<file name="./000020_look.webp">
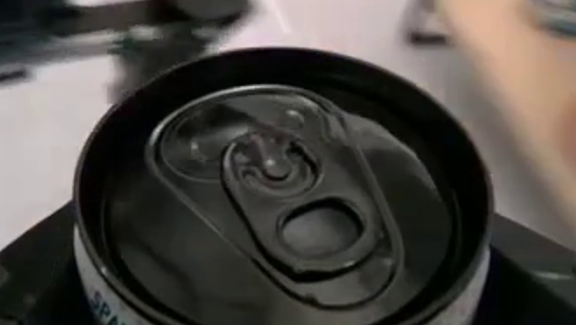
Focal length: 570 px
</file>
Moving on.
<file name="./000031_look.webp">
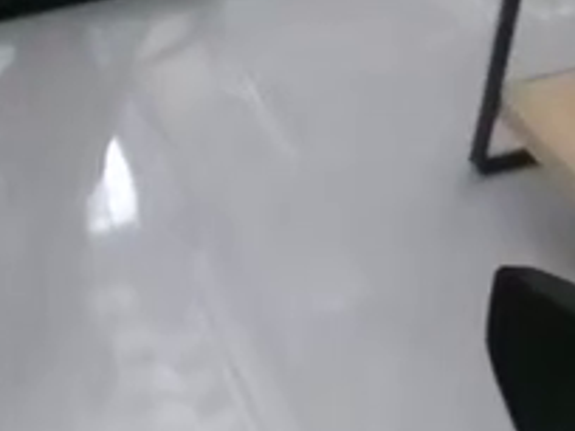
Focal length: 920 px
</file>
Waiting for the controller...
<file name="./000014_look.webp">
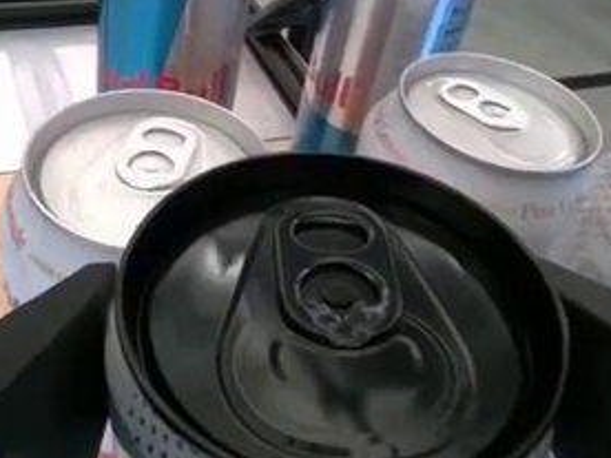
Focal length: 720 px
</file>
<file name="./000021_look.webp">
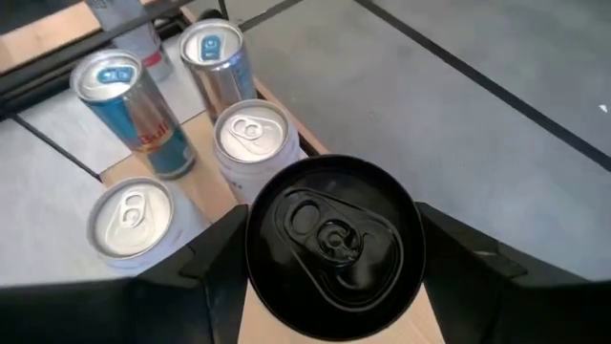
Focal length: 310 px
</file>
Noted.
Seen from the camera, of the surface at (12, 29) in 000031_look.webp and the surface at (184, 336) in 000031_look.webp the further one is the surface at (12, 29) in 000031_look.webp.
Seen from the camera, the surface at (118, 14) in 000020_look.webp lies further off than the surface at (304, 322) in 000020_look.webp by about 13 centimetres.
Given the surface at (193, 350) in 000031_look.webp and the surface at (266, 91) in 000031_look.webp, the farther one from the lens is the surface at (266, 91) in 000031_look.webp.
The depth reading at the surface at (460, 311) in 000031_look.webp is 40 centimetres.
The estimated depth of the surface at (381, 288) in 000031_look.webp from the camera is 40 centimetres.
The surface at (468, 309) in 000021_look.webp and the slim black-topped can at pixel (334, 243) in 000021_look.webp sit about 4 centimetres from each other.
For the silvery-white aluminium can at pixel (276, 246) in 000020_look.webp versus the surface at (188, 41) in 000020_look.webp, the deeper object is the surface at (188, 41) in 000020_look.webp.
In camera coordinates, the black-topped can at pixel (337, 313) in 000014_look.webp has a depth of 9 centimetres.
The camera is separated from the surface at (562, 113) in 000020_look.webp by 32 centimetres.
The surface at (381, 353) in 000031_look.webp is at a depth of 38 centimetres.
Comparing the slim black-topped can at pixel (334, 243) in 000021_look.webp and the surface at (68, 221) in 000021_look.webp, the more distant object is the surface at (68, 221) in 000021_look.webp.
